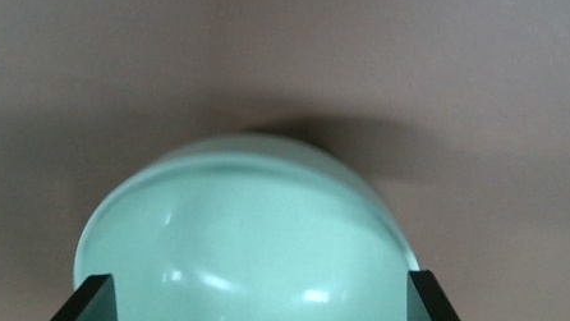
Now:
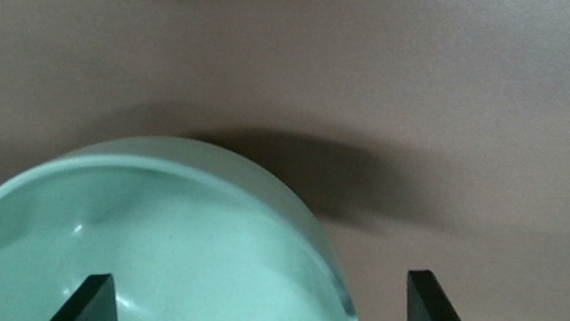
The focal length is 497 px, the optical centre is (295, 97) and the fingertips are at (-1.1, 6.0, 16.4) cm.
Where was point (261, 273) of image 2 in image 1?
[325, 237]
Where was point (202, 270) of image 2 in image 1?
[272, 238]
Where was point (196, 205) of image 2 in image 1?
[259, 186]
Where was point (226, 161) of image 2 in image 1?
[280, 147]
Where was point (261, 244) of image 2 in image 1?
[321, 208]
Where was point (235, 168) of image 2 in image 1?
[288, 151]
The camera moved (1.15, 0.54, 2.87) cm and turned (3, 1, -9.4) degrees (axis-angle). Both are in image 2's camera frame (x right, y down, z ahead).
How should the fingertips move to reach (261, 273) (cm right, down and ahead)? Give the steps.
Same point in image 1: (325, 237)
Lens distortion: small
Corrected for the turn = (325, 237) rotated by (-3, -1, 9.4) degrees = (291, 268)
Shift in x = 291 − 261 = 30 px
Pixels from centre = 291 − 295 = -4 px
Depth = (focal length × move right − pixels from centre × move ahead) / shift = (497 × 1.15 − (-4) × 2.87) / 30 = (571.55 − (-11.48)) / 30 = 583.03 / 30 = 19.4 cm
Right of the camera = (x − centre x) × depth / focal length = (261 − 295) × 19.4 / 497 = -1.3 cm
Down from the camera = (y − centre y) × depth / focal length = (273 − 97) × 19.4 / 497 = 6.9 cm
From the fingertips = (right, down, depth) − fingertips = (-1.3, 6.9, 19.4) − (-1.1, 6.0, 16.4) = (-0.2, 0.9, 3.0) cm
Would closing now pinch that exact spot? no
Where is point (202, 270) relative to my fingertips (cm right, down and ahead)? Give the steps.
Same point in image 1: (272, 238)
Lens distortion: small
Corrected for the turn = (272, 238) rotated by (-3, -1, 9.4) degrees = (238, 260)
Shift in x = 238 − 202 = 36 px
Pixels from centre = 238 − 295 = -57 px
Depth = (focal length × move right − pixels from centre × move ahead) / shift = (497 × 1.15 − (-57) × 2.87) / 36 = (571.55 − (-163.59)) / 36 = 735.14 / 36 = 20.4 cm
Right of the camera = (x − centre x) × depth / focal length = (202 − 295) × 20.4 / 497 = -3.8 cm
Down from the camera = (y − centre y) × depth / focal length = (270 − 97) × 20.4 / 497 = 7.1 cm
From the fingertips = (right, down, depth) − fingertips = (-3.8, 7.1, 20.4) − (-1.1, 6.0, 16.4) = (-2.7, 1.1, 4.0) cm
Would closing now pinch that exact spot? no
